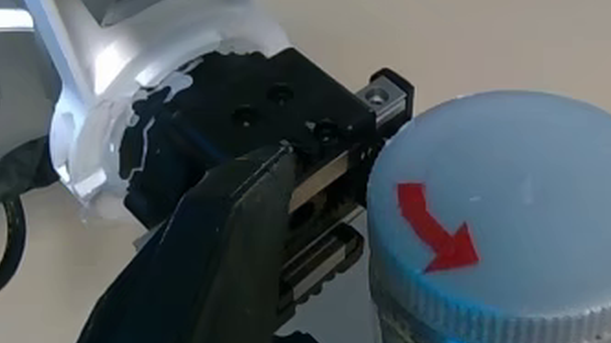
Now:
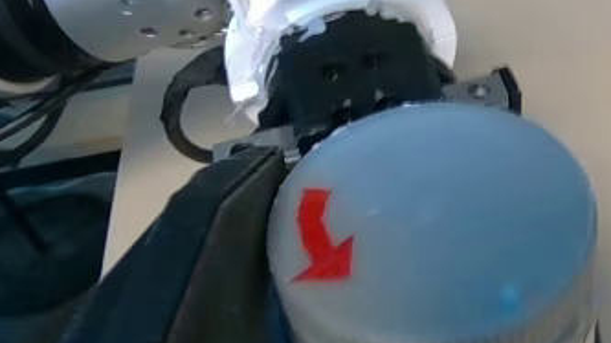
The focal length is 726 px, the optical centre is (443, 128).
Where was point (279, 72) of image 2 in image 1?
[138, 149]
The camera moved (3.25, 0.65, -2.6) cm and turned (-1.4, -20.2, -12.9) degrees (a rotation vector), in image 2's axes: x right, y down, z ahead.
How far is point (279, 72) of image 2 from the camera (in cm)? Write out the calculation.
Same point in image 1: (138, 149)
Lens distortion: small
With the camera's turn undone = (138, 149) rotated by (1.4, 20.2, 12.9) degrees = (413, 94)
Disparity in x = 413 − 279 = 134 px
Pixels from centre = 413 − 443 = -30 px
Depth = (focal length × move right − pixels from centre × move ahead) ÷ disparity = (726 × 3.25 − (-30) × (-2.6)) ÷ 134 = (2359.5 − 78) ÷ 134 = 2281.5 ÷ 134 = 17.0 cm
